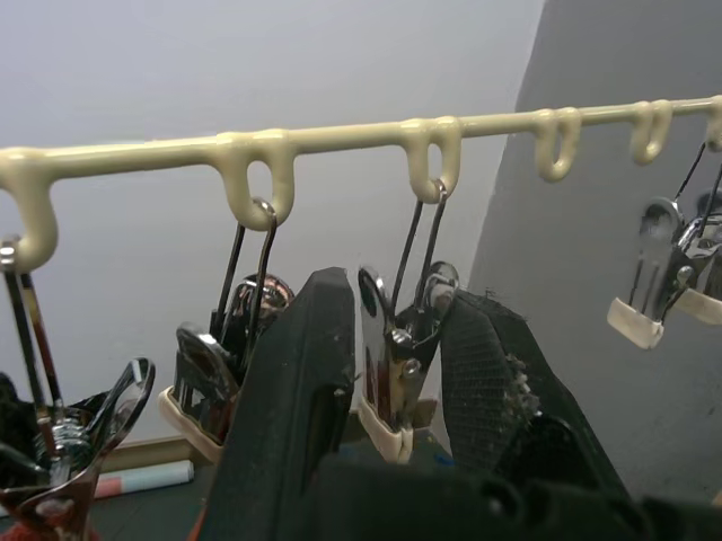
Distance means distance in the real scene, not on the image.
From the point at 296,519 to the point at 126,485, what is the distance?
942 millimetres

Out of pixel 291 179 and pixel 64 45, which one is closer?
pixel 291 179

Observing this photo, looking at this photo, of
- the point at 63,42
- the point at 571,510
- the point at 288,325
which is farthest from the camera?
the point at 63,42

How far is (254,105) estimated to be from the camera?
0.611 meters

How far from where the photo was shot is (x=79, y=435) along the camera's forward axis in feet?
0.423

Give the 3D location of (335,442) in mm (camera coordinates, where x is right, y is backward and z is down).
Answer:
(-4, -67, 26)

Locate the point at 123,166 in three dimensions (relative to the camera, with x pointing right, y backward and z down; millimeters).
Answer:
(-52, -97, -23)

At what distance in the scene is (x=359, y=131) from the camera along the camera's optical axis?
4.80 inches

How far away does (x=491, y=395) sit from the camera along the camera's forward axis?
7.2cm

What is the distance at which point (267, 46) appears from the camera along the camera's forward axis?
1.915 feet

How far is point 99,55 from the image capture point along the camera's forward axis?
0.515 m

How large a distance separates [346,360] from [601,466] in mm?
41

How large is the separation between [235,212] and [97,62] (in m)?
0.536

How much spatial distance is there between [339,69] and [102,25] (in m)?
0.296

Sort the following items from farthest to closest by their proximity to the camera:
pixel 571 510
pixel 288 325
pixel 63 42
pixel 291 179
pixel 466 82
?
pixel 466 82 > pixel 63 42 > pixel 291 179 > pixel 288 325 > pixel 571 510

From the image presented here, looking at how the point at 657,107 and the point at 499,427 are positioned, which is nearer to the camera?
the point at 499,427

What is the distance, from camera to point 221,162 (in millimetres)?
107

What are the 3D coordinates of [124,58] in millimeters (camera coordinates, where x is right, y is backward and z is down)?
(-283, -526, -254)

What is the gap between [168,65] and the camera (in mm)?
549

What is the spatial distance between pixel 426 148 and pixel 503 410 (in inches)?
3.33

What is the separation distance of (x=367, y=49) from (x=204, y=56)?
8.88 inches

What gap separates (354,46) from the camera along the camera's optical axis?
62.6 cm
